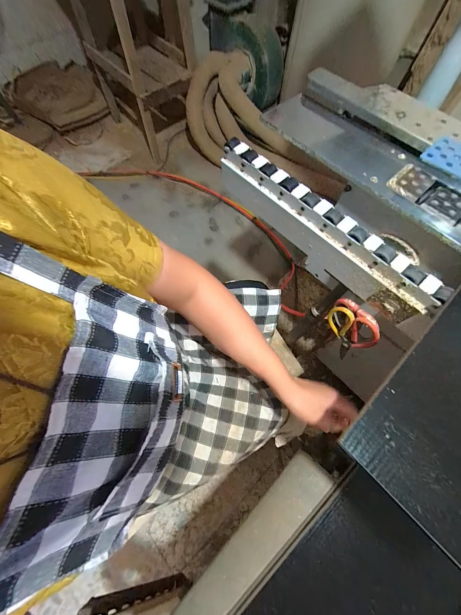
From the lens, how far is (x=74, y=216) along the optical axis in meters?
0.197

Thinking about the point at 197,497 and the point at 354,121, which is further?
the point at 197,497

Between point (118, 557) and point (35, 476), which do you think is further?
point (118, 557)

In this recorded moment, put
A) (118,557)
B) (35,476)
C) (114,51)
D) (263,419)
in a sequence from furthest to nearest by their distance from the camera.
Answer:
(114,51) > (118,557) > (263,419) > (35,476)

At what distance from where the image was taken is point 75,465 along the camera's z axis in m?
0.195

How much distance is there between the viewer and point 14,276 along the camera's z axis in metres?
0.163

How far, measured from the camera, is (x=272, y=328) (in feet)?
1.795

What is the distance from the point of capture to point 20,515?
0.532 ft

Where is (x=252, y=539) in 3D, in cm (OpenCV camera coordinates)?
(3.8, 40.1, 41.2)

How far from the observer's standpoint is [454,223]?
0.392 meters

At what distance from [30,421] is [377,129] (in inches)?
26.43

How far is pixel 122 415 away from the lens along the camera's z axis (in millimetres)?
237

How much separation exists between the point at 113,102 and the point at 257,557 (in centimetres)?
292.8

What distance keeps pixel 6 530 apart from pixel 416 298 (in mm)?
497

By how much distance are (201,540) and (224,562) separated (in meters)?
0.754

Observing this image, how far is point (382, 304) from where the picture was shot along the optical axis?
1.340 ft

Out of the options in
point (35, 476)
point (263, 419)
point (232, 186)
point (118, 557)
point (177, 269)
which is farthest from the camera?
point (118, 557)

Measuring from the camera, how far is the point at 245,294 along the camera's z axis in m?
0.498

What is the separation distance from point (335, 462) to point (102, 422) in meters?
0.479

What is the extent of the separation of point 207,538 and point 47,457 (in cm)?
112.3

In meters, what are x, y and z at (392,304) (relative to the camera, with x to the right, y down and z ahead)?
(0.266, -0.005, 0.391)

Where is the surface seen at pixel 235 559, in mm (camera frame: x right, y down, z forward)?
(8, 422, 399)

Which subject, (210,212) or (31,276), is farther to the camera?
(210,212)
